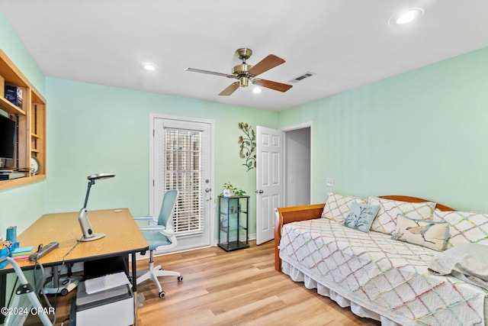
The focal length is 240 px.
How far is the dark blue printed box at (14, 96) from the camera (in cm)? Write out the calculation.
Opposite edges: (16, 85), (16, 106)
Physical size ~ 16.2 cm
Apparent size = 106 - 85 = 21 px
Depth = focal length * physical size / apparent size = 240 * 16.2 / 21 = 185.1 cm
